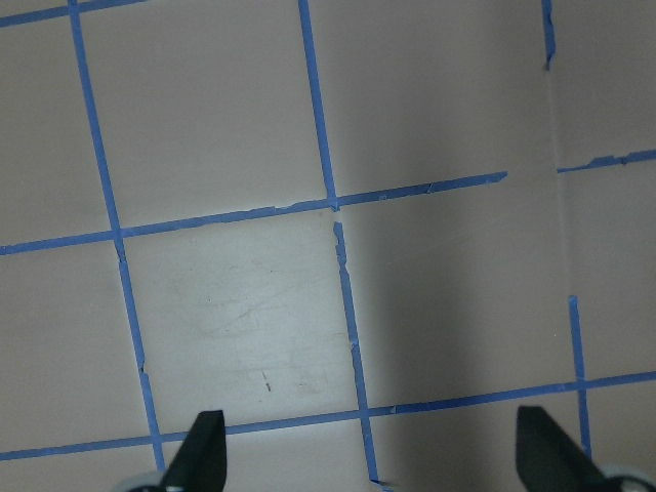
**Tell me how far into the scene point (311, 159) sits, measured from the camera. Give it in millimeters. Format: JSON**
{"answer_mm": 505}

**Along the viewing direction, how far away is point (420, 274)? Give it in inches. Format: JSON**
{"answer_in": 20.3}

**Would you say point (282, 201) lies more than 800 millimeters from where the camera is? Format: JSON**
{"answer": false}

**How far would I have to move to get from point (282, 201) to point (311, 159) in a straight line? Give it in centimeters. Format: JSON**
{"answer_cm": 5.4}

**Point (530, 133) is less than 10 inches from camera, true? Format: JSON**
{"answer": false}

